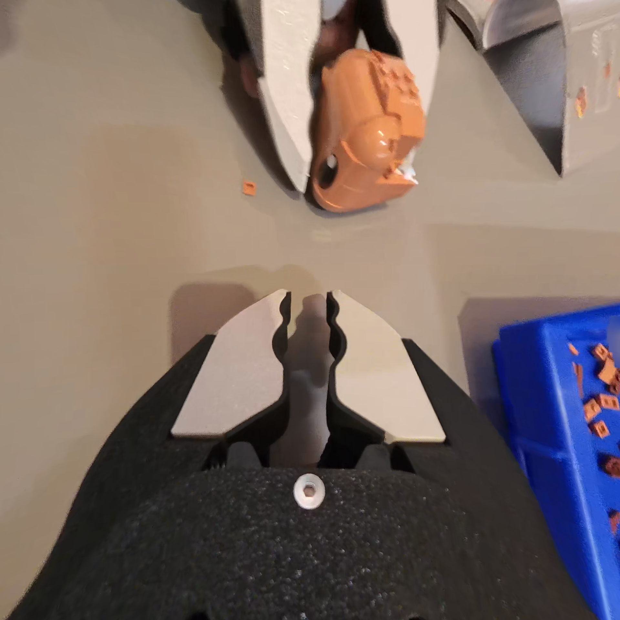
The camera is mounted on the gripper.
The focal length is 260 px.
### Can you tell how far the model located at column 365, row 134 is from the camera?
Around 12.1 cm.

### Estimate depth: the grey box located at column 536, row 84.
Around 23.5 cm.

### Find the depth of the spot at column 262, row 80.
Around 12.6 cm.

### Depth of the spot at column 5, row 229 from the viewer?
Around 14.2 cm.

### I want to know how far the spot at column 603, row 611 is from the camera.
Around 10.9 cm.

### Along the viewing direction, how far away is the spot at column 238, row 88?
Around 18.3 cm.

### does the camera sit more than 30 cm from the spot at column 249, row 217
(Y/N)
N.

